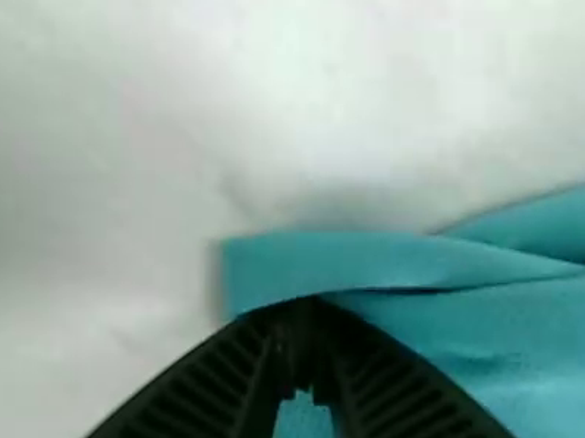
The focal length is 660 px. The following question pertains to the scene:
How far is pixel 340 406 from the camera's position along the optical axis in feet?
0.330

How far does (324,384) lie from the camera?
113 millimetres

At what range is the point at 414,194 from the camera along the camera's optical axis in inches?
4.54

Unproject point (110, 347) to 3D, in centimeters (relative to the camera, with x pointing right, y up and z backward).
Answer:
(-3.5, -2.5, -13.0)

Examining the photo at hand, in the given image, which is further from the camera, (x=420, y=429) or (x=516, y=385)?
(x=516, y=385)

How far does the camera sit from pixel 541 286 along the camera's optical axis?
0.118 metres

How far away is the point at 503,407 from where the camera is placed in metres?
0.135

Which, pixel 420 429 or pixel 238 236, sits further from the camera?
pixel 238 236

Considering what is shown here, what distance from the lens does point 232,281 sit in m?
0.124

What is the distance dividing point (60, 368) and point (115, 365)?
0.011 m

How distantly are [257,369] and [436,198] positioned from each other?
0.137ft

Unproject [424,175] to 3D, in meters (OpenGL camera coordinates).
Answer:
(0.023, 0.008, -0.114)

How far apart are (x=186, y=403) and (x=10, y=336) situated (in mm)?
49

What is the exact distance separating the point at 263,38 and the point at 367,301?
0.053 m

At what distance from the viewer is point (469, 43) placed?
0.102 m

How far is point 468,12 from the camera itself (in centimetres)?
10.3

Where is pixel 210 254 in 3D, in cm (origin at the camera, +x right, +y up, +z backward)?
(-1.5, -0.6, -12.2)

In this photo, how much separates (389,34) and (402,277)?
43mm

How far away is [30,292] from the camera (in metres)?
0.126

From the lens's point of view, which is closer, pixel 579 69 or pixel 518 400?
pixel 579 69
